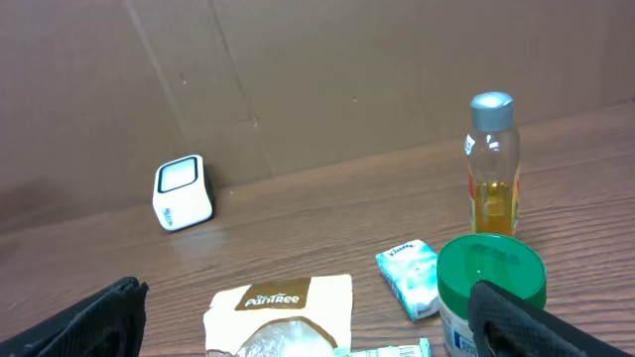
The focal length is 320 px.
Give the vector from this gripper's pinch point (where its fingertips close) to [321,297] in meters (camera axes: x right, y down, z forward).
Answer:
(0.007, 0.084, 0.225)

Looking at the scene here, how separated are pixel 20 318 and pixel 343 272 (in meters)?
0.455

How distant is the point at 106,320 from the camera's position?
78 millimetres

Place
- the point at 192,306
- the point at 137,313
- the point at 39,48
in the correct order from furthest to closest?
1. the point at 39,48
2. the point at 192,306
3. the point at 137,313

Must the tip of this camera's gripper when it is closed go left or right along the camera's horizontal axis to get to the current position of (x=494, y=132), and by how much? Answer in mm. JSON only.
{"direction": "right", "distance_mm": 147}

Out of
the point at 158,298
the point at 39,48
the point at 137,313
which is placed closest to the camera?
the point at 137,313

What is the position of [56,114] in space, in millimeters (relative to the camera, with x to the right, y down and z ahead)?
(-516, -125, 636)

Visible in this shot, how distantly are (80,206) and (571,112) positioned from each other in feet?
3.350

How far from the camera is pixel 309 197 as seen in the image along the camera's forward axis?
1.777ft

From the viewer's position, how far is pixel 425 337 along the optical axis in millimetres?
268

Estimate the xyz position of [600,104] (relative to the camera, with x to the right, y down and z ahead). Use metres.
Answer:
(0.496, -0.126, 0.553)

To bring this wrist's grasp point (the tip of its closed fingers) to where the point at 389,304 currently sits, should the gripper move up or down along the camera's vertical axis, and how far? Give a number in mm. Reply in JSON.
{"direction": "down", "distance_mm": 87}

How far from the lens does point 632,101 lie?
545 mm

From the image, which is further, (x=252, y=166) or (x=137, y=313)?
(x=252, y=166)

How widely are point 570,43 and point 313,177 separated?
1.567 ft

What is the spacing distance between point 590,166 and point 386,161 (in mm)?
287

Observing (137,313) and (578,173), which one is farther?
(578,173)

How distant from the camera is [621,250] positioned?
0.293 m

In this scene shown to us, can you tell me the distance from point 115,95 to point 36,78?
0.153 metres

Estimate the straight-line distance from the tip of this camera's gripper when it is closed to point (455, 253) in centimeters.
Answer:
16.8

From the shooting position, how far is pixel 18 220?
765mm

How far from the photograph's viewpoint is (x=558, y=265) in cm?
29.7

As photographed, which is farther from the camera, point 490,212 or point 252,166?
point 252,166

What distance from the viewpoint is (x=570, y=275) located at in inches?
11.18

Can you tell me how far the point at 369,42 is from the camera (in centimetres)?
53.4

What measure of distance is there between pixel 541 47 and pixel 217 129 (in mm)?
578

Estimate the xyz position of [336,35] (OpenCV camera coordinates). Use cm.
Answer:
(3.7, -23.5, 53.2)
